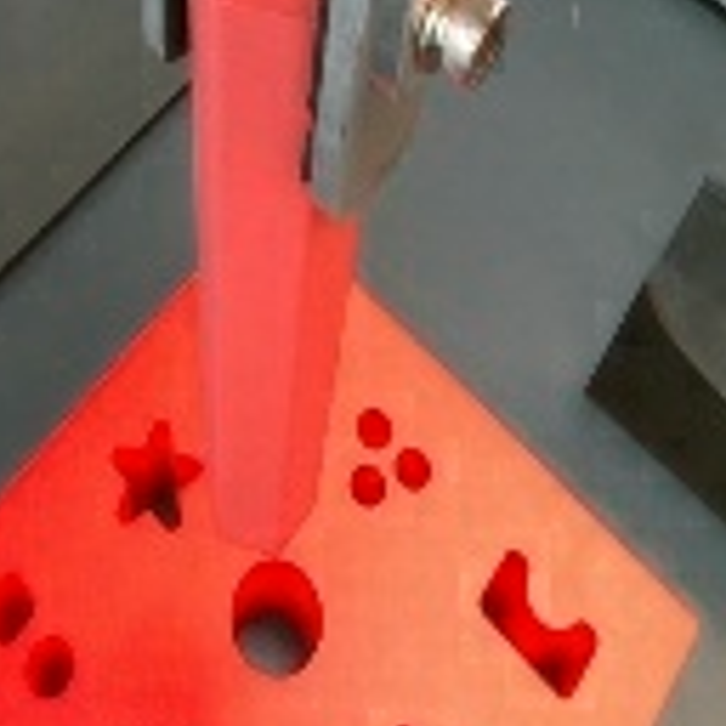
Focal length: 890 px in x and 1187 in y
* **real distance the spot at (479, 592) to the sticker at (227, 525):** sticker not found
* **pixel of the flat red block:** (218, 711)
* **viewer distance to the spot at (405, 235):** 0.489 m
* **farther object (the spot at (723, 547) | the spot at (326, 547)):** the spot at (723, 547)
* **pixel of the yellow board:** not found
